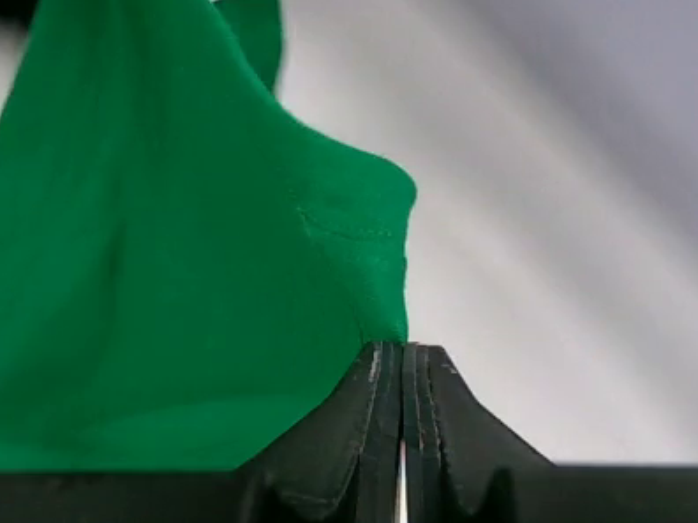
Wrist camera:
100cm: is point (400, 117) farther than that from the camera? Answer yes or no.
No

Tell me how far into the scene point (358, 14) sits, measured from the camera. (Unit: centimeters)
Around 59.2cm

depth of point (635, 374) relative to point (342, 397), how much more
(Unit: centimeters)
Around 43.3cm

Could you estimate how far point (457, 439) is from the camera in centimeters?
Around 8.9cm

